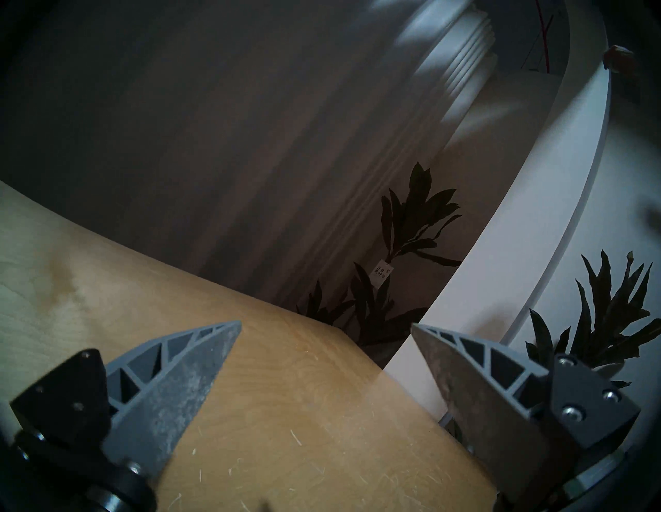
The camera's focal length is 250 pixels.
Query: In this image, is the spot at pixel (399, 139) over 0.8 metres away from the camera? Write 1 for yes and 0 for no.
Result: 1
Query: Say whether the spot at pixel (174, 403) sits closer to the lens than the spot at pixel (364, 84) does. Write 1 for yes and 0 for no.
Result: 1
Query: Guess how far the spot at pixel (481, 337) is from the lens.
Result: 0.639 metres
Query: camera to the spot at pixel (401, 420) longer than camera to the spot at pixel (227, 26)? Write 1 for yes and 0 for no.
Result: 0
